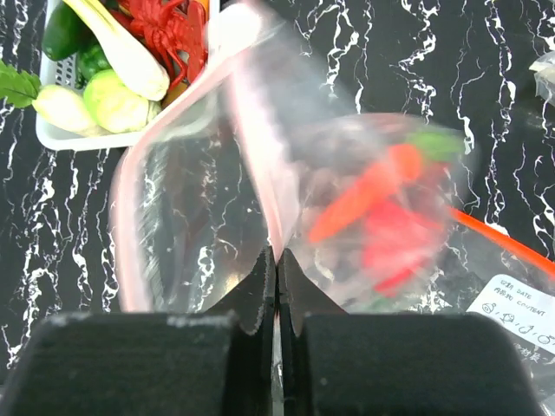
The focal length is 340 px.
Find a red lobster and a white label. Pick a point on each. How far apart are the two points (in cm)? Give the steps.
Red lobster: pixel (170, 32), depth ≈ 39.5 cm
White label: pixel (515, 305), depth ≈ 36.3 cm
Offset across the image ≈ 49.4 cm
Depth offset = 39.5 - 36.3 = 3.2 cm
Total distance = sqrt(offset across the image^2 + depth offset^2) = sqrt(49.4^2 + 3.2^2) = 49.5 cm
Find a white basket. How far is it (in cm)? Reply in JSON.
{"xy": [55, 73], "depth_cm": 48.3}
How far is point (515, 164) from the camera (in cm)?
43.0
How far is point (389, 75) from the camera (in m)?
0.483
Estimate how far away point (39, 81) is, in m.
0.430
